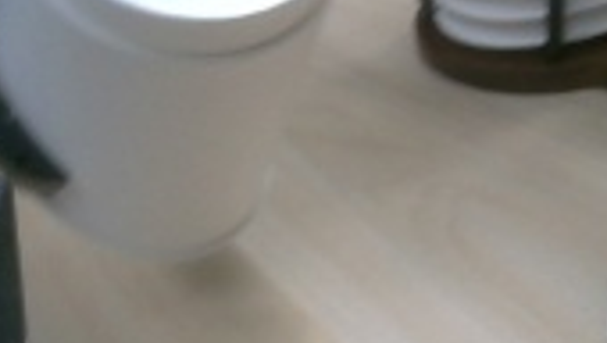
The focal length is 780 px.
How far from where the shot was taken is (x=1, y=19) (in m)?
0.16

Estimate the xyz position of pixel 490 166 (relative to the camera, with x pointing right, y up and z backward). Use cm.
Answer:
(6.6, 0.2, -28.2)

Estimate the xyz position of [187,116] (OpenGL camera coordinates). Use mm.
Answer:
(-23, 11, -153)

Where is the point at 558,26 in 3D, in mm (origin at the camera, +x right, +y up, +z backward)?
(96, 55, -301)

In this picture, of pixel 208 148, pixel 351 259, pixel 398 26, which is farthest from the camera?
pixel 398 26

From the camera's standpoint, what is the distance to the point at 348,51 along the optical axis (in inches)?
14.76

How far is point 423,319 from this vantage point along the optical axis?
0.748 feet

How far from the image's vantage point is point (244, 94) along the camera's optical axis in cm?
15.2

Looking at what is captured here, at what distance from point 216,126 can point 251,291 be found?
4.07 inches

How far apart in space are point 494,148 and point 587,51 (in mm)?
58

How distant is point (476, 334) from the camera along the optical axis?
0.22 meters

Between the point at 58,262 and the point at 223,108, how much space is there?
154 millimetres

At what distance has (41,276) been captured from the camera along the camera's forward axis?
0.906 ft

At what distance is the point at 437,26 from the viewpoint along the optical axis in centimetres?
34.6

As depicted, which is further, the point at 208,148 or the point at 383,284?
the point at 383,284

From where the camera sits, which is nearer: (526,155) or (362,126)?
(526,155)

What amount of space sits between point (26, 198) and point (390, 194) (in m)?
0.15

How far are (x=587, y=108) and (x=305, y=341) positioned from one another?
14.7 cm

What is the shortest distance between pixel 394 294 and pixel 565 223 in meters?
0.06

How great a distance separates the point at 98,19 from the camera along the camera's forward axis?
131 millimetres

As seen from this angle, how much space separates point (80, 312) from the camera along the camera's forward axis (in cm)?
25.7

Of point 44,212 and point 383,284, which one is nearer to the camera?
point 383,284

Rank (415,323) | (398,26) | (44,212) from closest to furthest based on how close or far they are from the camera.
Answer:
(415,323) → (44,212) → (398,26)
